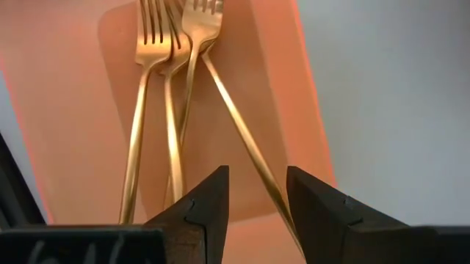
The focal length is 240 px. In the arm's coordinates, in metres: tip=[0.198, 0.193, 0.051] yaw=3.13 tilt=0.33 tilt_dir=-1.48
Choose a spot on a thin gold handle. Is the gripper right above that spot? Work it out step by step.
Thin gold handle: pixel (245, 133)
Going straight down, the gripper lands at: (254, 159)
Error right in the image ≈ -0.006 m
Error up in the image ≈ 0.018 m
Image right, in the arm's axes = (cos(yaw), sin(yaw)) = (cos(3.13), sin(3.13)) = (-1.000, 0.012)
Image up, in the arm's axes = (-sin(yaw), cos(yaw)) = (-0.012, -1.000)
Move = error right * image right + error up * image up = -0.006 * (-1.000, 0.012) + 0.018 * (-0.012, -1.000) = (0.006, -0.018) m
Target = tip + move = (0.198, 0.193) + (0.006, -0.018) = (0.204, 0.175) m
Distance to move = sqrt(0.006^2 + (-0.018)^2) = 0.019 m
Lined up (within 0.02 m)? 0.019 < 0.02, so yes
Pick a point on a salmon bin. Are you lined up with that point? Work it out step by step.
Salmon bin: pixel (70, 70)
Going straight down, the gripper lands at: (254, 159)
Error right in the image ≈ -0.127 m
Error up in the image ≈ 0.062 m
Image right, in the arm's axes = (cos(yaw), sin(yaw)) = (cos(3.13), sin(3.13)) = (-1.000, 0.012)
Image up, in the arm's axes = (-sin(yaw), cos(yaw)) = (-0.012, -1.000)
Move = error right * image right + error up * image up = -0.127 * (-1.000, 0.012) + 0.062 * (-0.012, -1.000) = (0.126, -0.064) m
Target = tip + move = (0.198, 0.193) + (0.126, -0.064) = (0.324, 0.129) m
Distance to move = sqrt(0.126^2 + (-0.064)^2) = 0.141 m
Lined up (within 0.02 m)? 0.141 >= 0.02, so no
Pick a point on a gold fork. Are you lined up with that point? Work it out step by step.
Gold fork: pixel (154, 34)
Going straight down, the gripper lands at: (254, 159)
Error right in the image ≈ -0.061 m
Error up in the image ≈ 0.078 m
Image right, in the arm's axes = (cos(yaw), sin(yaw)) = (cos(3.13), sin(3.13)) = (-1.000, 0.012)
Image up, in the arm's axes = (-sin(yaw), cos(yaw)) = (-0.012, -1.000)
Move = error right * image right + error up * image up = -0.061 * (-1.000, 0.012) + 0.078 * (-0.012, -1.000) = (0.060, -0.079) m
Target = tip + move = (0.198, 0.193) + (0.060, -0.079) = (0.258, 0.114) m
Distance to move = sqrt(0.060^2 + (-0.079)^2) = 0.099 m
Lined up (within 0.02 m)? 0.099 >= 0.02, so no
